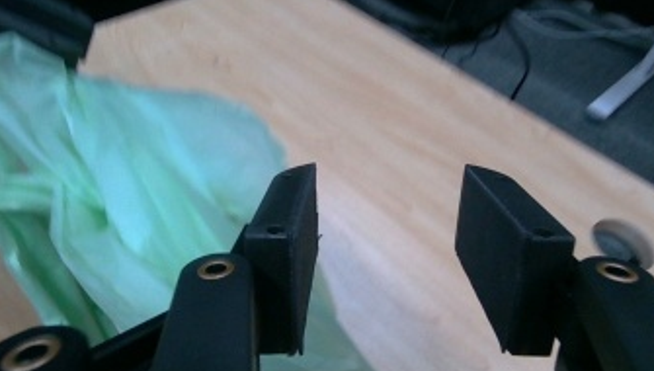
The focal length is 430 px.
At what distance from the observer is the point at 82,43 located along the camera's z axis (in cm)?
21.7

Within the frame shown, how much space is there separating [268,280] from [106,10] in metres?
1.292

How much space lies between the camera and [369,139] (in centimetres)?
39.8

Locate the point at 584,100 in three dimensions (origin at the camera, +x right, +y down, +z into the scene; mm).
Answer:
(902, -297, 1433)

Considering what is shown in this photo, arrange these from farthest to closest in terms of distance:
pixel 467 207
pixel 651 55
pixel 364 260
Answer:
pixel 651 55
pixel 364 260
pixel 467 207

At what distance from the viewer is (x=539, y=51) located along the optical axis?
63.44 inches

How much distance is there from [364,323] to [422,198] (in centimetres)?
12.1

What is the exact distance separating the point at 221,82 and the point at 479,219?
0.396 m

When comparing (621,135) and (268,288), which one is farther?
(621,135)

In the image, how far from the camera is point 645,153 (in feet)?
4.189

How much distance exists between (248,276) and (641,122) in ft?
5.583

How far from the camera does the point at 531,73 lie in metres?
1.518

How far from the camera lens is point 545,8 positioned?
1802mm

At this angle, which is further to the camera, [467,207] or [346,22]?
[346,22]

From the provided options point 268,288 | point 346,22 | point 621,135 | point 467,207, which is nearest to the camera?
point 268,288

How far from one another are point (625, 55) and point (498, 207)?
78.80 inches

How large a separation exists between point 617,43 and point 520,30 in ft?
1.334

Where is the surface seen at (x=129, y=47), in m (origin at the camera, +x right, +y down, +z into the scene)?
(-0.216, -0.152, 0.474)

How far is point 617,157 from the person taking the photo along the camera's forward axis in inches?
49.78

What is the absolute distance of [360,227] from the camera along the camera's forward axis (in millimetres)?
335

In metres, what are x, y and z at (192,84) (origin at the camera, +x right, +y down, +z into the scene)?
(-0.136, -0.102, 0.437)

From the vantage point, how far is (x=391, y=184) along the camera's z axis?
0.365 metres
